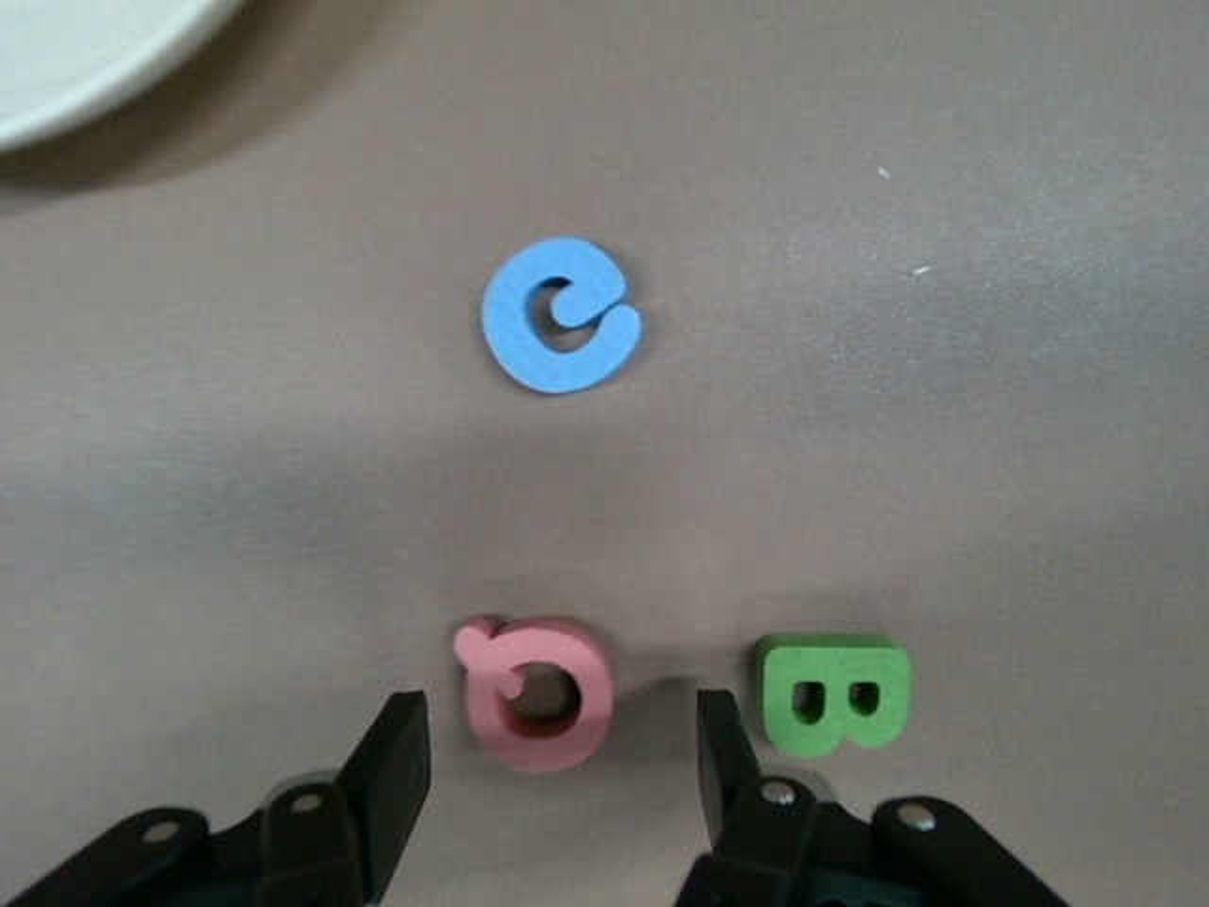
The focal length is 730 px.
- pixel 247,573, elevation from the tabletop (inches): 0.0
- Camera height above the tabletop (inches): 6.4
